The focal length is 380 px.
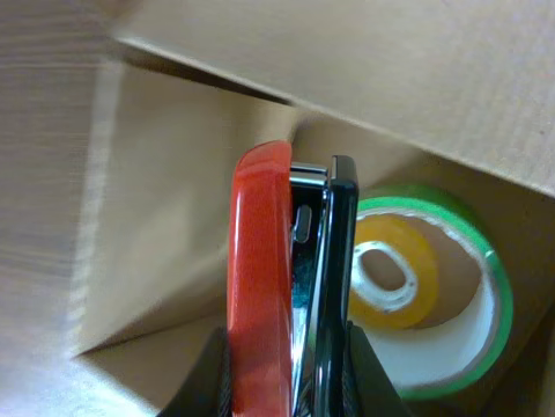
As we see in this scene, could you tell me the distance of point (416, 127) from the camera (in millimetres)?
96

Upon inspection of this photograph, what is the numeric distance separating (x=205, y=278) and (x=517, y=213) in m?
0.161

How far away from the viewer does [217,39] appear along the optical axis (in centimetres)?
11.3

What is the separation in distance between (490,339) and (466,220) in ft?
0.155

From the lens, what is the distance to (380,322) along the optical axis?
0.193 metres

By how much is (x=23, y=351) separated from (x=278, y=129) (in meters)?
0.351

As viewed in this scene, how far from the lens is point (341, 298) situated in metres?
0.073

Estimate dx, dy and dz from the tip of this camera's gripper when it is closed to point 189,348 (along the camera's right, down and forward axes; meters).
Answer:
(-0.048, 0.038, 0.101)

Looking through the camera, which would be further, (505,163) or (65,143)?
(65,143)

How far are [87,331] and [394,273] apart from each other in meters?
0.154

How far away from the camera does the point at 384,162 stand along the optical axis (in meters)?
0.195

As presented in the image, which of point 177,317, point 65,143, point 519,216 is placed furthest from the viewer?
point 65,143

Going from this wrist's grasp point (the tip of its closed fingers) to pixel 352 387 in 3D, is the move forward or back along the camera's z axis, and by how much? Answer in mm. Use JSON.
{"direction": "back", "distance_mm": 33}

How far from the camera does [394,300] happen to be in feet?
0.629

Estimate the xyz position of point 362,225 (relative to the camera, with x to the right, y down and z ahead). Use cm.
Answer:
(4.2, 0.8, 18.6)

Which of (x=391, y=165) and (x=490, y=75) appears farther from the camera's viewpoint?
(x=391, y=165)

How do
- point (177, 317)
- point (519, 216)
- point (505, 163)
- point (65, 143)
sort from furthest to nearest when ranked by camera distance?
point (65, 143)
point (177, 317)
point (519, 216)
point (505, 163)

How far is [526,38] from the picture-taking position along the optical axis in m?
0.090

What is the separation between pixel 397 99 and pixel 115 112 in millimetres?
95

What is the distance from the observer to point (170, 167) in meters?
0.159

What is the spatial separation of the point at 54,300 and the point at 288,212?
33.5 cm

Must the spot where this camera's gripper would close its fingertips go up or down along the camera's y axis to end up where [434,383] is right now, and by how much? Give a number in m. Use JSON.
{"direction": "down", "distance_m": 0.039}

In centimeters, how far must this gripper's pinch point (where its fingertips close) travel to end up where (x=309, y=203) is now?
4.0

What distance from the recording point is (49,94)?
28.4cm

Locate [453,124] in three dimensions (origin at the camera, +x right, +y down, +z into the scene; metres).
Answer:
(0.045, -0.021, 0.093)

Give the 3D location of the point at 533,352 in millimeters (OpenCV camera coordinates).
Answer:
(122, 68, 173)

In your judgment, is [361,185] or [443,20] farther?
[361,185]
